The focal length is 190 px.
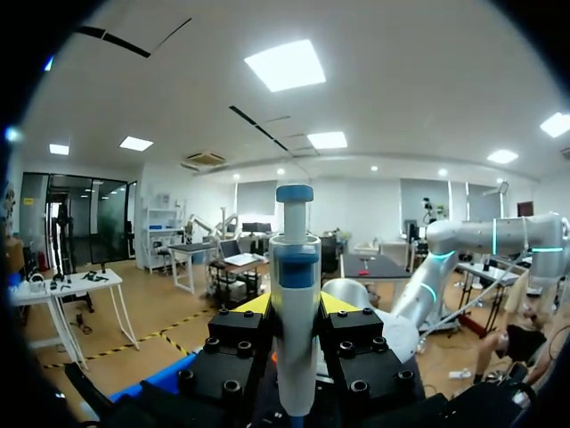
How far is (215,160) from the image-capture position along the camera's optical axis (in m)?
3.898

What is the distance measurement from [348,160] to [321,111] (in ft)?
5.841

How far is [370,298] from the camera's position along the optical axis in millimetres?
2124

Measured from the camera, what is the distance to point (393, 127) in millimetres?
2253

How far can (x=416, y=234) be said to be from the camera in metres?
4.360

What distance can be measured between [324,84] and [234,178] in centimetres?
456.5

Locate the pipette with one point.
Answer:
(296, 259)

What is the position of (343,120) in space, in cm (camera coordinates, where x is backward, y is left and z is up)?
(-230.9, -69.1, 142.4)

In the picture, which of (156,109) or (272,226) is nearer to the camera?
(156,109)

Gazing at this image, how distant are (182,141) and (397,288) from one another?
12.764ft

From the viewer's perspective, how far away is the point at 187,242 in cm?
448.6

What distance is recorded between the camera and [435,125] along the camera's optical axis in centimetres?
183.3

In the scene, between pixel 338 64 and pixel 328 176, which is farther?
pixel 328 176

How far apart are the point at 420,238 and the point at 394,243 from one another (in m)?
0.807

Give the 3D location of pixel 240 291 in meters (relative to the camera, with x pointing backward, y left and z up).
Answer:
(-2.573, 0.788, -1.001)

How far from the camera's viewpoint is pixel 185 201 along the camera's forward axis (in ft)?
14.775

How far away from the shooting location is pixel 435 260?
0.438 m

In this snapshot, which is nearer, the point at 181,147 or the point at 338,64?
the point at 338,64
